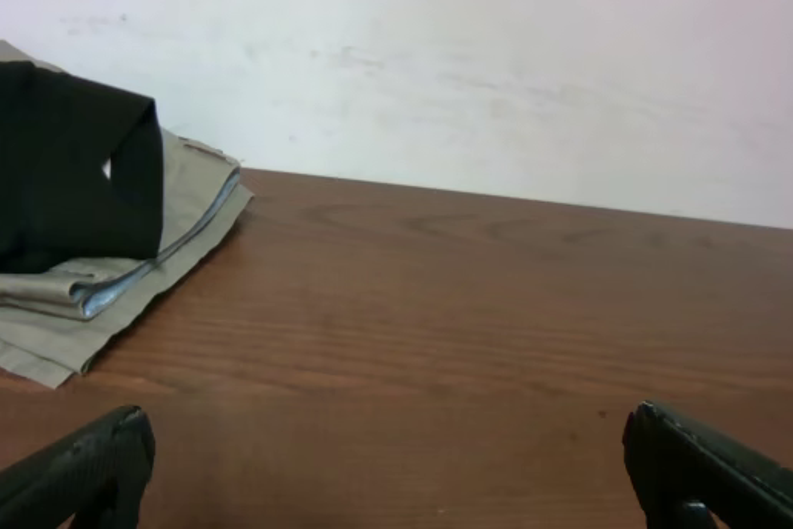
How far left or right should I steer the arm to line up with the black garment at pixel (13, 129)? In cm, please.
25.3 centimeters to the left

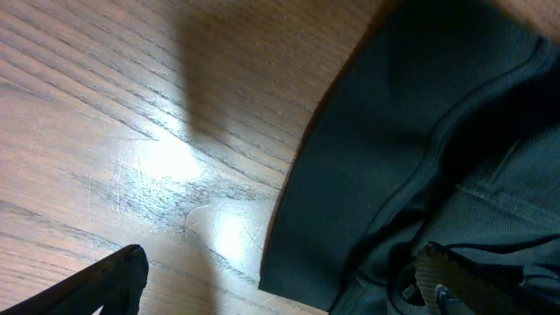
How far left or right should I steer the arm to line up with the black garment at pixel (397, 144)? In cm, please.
6.3 centimeters to the right

